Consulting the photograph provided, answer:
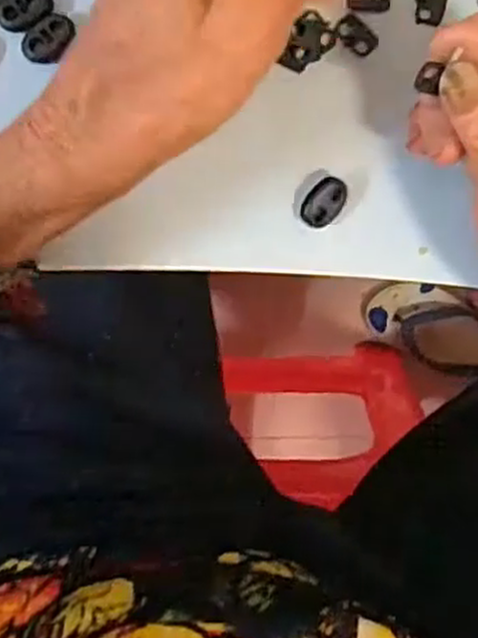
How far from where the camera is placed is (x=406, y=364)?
3.250ft

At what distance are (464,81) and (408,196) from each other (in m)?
0.07

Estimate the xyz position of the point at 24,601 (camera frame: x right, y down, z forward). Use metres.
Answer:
(-0.094, 0.122, 0.389)

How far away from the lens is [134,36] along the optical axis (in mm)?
198

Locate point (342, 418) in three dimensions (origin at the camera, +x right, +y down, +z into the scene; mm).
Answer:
(133, 118, 970)

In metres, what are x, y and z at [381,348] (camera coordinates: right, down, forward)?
(0.191, 0.036, 0.999)

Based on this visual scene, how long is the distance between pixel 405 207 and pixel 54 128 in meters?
0.15

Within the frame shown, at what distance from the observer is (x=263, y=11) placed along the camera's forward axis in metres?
0.20

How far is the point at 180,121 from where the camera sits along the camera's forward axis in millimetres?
211

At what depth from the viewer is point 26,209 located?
22.9 centimetres

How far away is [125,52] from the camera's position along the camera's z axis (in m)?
0.20

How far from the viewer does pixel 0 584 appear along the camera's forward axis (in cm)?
39.8

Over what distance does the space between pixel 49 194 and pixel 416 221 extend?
14.6cm

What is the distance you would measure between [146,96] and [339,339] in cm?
81.5

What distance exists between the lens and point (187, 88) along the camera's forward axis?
0.20m

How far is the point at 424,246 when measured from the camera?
299 millimetres
